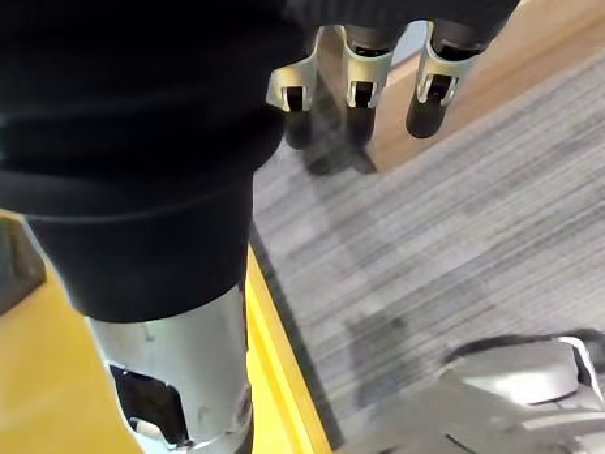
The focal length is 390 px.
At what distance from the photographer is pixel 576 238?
0.532 metres

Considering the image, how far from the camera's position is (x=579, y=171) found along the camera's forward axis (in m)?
0.555

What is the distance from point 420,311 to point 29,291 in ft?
1.844

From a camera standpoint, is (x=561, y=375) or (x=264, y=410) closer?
(x=561, y=375)

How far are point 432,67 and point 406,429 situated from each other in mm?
138

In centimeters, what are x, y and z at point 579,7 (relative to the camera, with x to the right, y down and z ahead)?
(35.9, -28.5, 51.6)

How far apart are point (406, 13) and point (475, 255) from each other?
1.807 feet

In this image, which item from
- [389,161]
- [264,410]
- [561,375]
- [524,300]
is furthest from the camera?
[389,161]

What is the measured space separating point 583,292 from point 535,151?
0.209 m

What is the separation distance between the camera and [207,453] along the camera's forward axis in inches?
3.05

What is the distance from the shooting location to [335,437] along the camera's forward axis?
0.570 meters

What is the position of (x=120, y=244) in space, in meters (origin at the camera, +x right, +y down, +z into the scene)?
(-0.026, 0.002, 0.057)

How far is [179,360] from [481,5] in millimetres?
94

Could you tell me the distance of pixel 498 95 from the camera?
2.008 ft

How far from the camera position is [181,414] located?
0.073m

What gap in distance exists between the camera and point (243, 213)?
2.59 inches

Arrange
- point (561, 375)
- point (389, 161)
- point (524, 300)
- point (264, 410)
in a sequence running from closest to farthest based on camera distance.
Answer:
1. point (561, 375)
2. point (264, 410)
3. point (524, 300)
4. point (389, 161)

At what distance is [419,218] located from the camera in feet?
2.039

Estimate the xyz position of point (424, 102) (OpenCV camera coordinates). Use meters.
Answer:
(0.053, -0.054, 0.172)

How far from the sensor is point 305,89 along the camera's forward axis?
0.149 metres

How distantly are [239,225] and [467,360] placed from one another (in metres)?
0.211

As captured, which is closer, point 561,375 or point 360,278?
point 561,375

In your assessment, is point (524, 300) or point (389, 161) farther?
point (389, 161)
